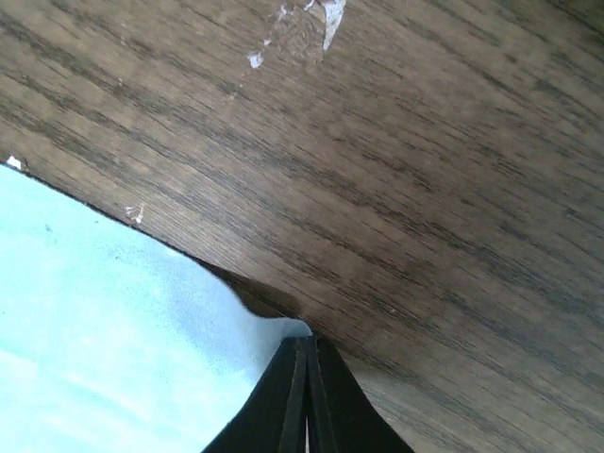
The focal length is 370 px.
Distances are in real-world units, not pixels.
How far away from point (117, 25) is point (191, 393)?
0.312ft

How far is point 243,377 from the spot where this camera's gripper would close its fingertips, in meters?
0.02

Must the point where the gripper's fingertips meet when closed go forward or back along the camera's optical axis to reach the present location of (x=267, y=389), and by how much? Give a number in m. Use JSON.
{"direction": "back", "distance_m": 0.029}

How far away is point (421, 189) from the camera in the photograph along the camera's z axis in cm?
8.2

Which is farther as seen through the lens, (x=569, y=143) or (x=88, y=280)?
(x=88, y=280)

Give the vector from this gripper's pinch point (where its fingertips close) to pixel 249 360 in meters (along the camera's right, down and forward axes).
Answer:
(-0.015, 0.002, 0.003)

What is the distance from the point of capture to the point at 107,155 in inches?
3.50

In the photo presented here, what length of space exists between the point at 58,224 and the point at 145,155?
3.2cm

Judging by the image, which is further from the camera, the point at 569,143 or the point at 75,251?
the point at 75,251

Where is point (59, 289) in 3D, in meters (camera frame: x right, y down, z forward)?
(-0.066, 0.017, 0.100)

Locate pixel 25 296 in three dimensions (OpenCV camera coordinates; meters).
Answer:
(-0.077, 0.020, 0.102)

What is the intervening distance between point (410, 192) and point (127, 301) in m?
0.08

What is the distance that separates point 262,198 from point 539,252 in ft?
0.21

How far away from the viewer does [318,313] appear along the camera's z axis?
0.306ft

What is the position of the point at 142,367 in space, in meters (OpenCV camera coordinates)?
(-0.044, 0.040, 0.103)

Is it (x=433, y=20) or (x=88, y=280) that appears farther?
(x=88, y=280)

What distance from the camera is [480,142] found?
7.8 cm

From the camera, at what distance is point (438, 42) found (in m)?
0.07

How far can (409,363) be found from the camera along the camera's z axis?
94 mm

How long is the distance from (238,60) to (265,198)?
0.101 feet

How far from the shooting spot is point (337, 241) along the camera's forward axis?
0.288 ft

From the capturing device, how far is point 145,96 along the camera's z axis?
8.4 centimetres

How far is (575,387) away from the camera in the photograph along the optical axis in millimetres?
90

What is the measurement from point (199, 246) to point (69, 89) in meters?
0.05

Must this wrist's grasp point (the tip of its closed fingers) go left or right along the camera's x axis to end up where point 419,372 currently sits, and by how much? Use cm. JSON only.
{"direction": "right", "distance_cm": 2.9}
